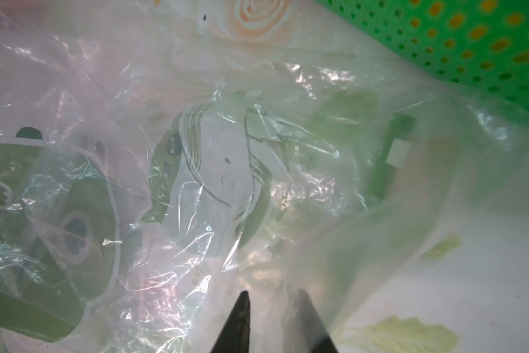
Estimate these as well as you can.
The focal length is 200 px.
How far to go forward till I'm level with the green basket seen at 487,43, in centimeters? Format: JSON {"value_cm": 2.4}
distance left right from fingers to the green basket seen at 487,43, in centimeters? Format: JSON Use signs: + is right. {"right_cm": 7.6}
